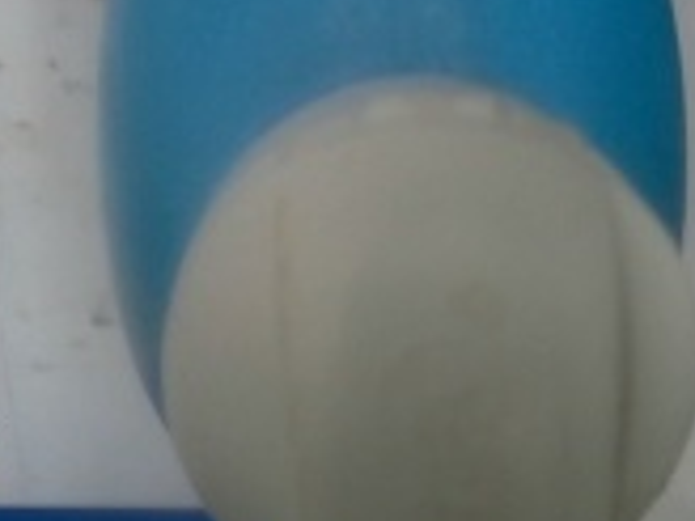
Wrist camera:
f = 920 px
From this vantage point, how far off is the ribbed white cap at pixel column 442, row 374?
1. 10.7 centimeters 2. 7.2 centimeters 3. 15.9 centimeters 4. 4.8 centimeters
4
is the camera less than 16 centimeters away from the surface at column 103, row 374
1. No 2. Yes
1
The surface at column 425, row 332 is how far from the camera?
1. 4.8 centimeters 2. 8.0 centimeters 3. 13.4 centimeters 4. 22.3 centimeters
1
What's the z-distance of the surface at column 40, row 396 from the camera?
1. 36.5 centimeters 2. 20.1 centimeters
1
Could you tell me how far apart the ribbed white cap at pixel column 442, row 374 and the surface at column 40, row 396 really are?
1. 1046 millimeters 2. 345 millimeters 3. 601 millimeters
2
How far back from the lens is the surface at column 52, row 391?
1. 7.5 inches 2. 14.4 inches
2
